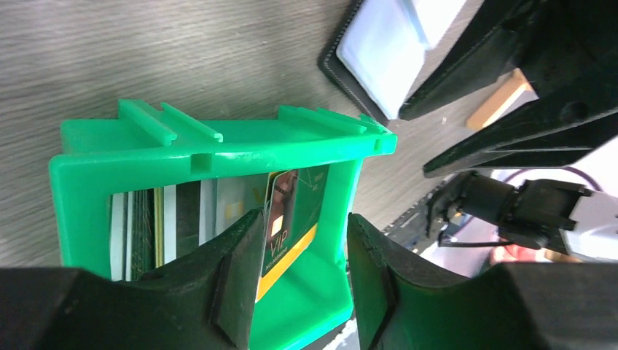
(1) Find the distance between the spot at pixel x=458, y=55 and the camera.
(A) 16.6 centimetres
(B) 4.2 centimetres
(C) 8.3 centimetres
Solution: A
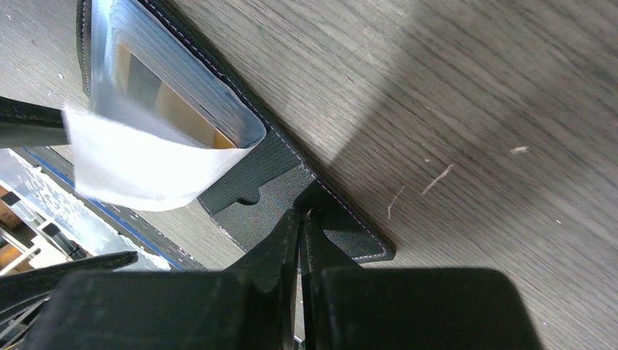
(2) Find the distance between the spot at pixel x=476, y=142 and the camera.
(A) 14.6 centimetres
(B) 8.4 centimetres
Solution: B
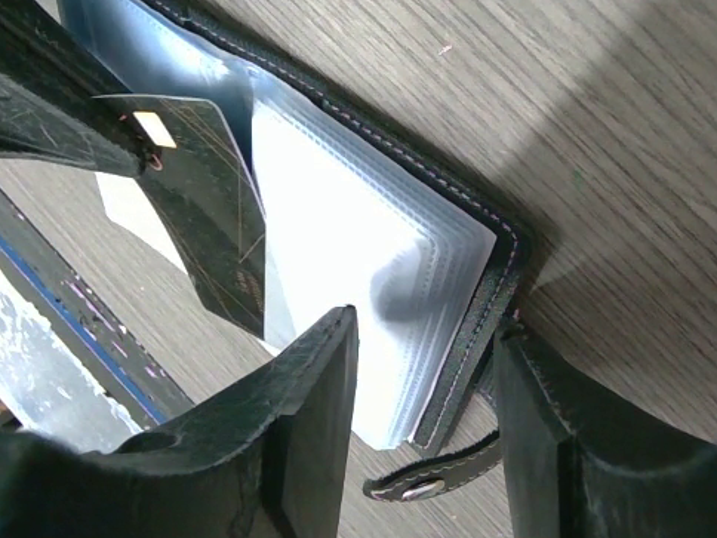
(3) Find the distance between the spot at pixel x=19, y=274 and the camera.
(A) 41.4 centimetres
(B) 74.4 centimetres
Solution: A
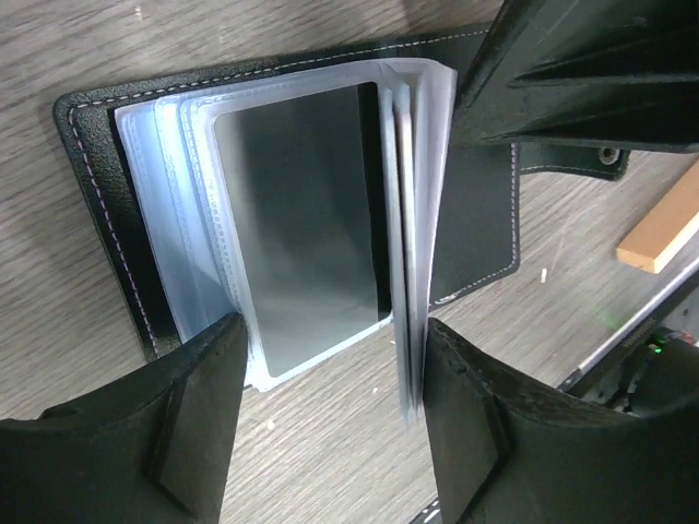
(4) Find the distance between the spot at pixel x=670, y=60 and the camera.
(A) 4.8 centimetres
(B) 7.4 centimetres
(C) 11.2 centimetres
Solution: C
